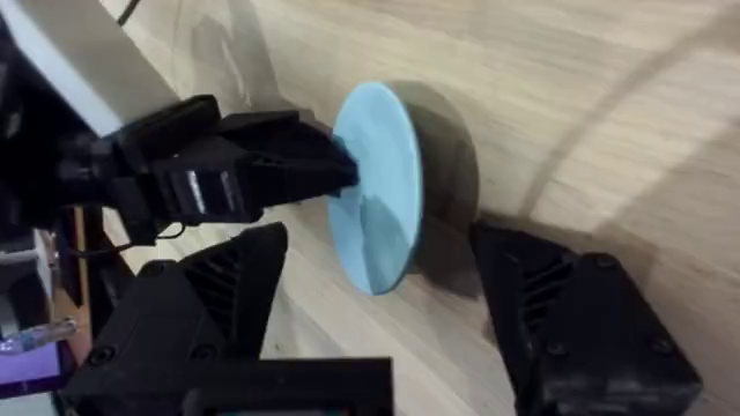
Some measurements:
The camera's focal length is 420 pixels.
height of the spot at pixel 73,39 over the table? 0.121 metres
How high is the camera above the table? 0.188 metres
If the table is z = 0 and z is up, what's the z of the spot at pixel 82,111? 0.123 metres
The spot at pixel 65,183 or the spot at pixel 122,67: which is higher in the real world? the spot at pixel 65,183
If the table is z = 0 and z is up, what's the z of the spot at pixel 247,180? 0.074 metres
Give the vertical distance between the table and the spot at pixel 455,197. 0.000 metres
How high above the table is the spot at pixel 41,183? 0.142 metres
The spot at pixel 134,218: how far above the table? 0.112 metres
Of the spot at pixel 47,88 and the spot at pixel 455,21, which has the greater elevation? the spot at pixel 47,88
